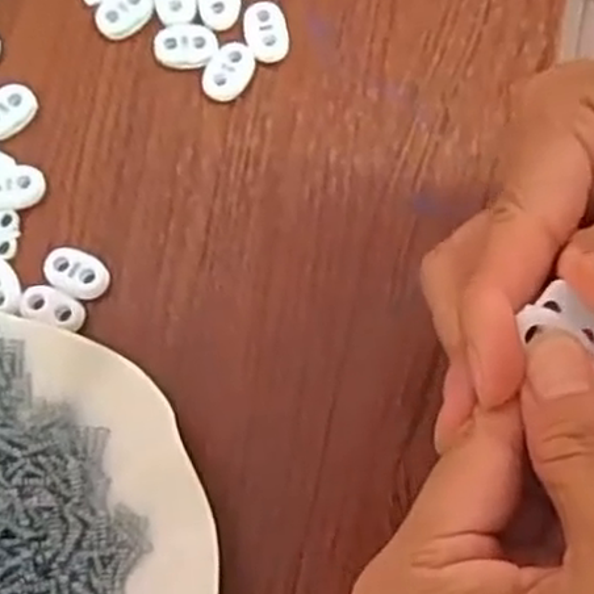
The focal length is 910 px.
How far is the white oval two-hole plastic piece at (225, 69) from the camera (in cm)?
33.1
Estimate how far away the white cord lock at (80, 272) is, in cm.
31.6
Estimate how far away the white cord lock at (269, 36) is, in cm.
33.4
